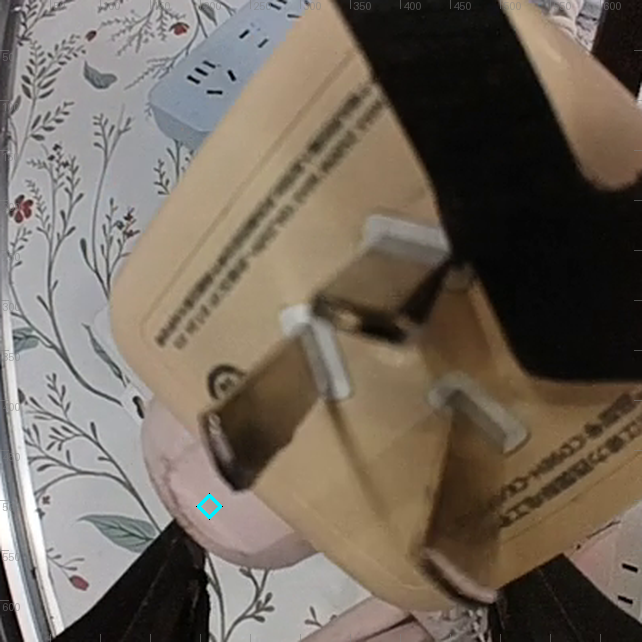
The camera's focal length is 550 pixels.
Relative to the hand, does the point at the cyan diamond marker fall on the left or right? left
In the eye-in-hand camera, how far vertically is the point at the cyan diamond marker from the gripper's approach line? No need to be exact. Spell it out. up thirty-two millimetres
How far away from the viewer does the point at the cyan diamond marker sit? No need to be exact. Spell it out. sixty-three millimetres
